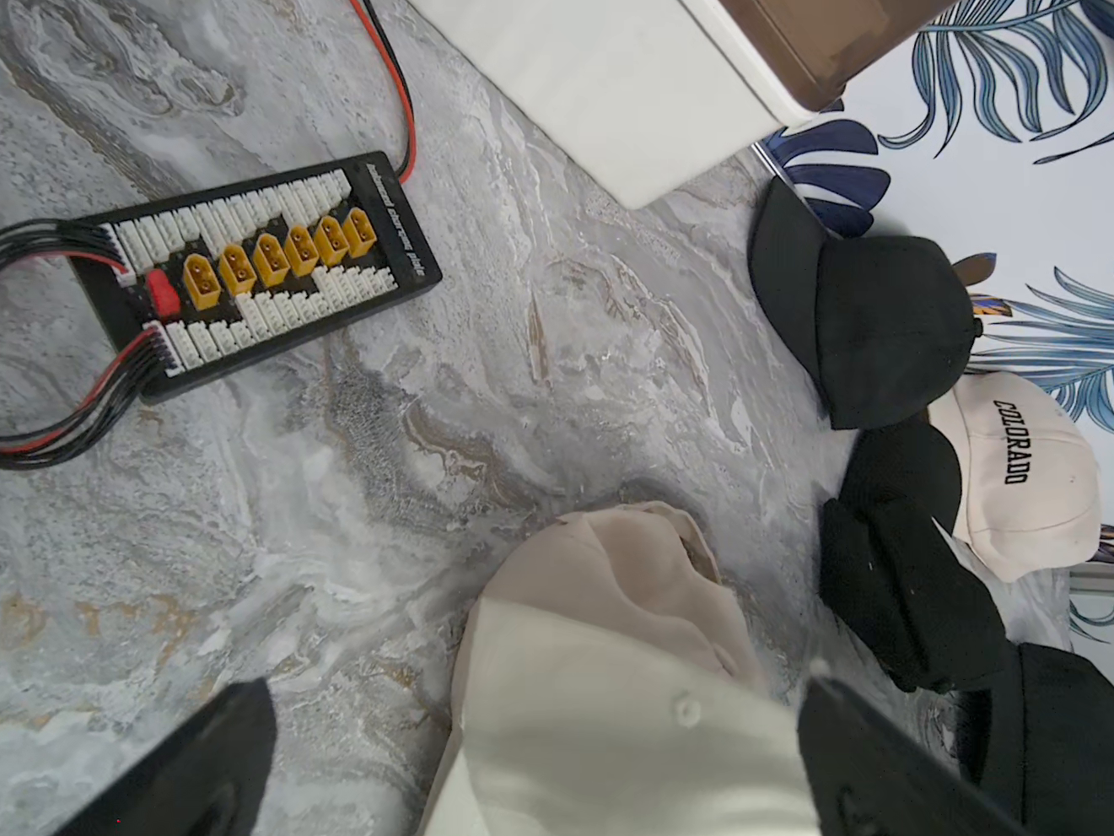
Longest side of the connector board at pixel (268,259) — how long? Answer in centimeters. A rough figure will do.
14 centimeters
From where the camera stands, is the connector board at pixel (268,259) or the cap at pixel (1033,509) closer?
the connector board
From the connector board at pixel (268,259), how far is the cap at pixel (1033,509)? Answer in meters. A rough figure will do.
0.69 meters
